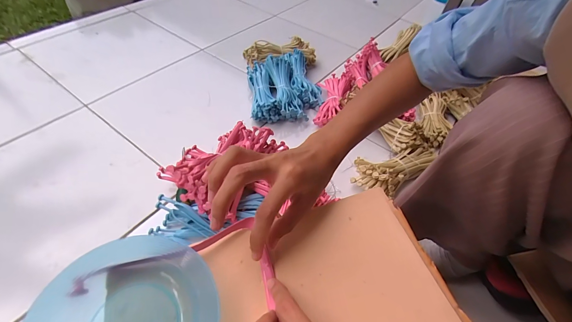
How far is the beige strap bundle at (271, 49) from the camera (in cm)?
88.6
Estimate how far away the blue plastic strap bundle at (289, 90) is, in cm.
77.4
